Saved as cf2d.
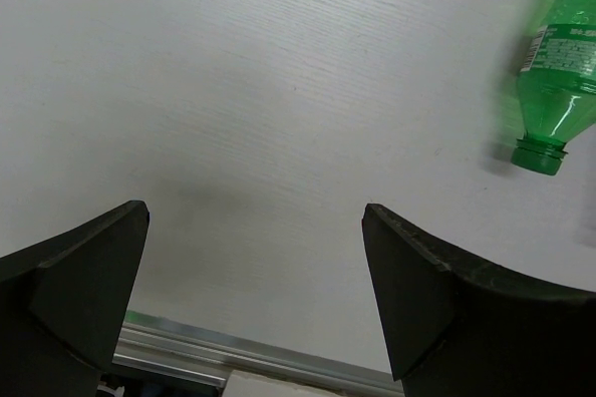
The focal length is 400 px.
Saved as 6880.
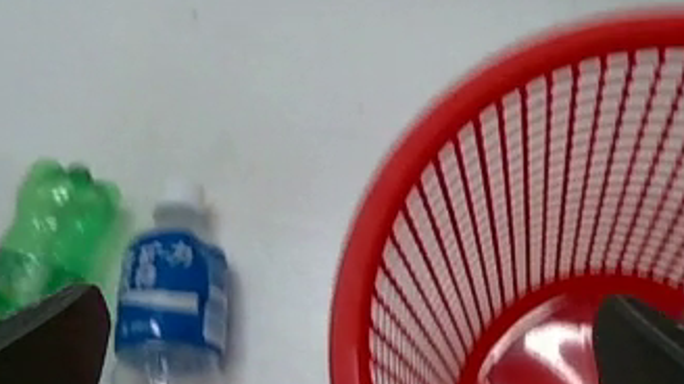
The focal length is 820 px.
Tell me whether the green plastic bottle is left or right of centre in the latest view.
left
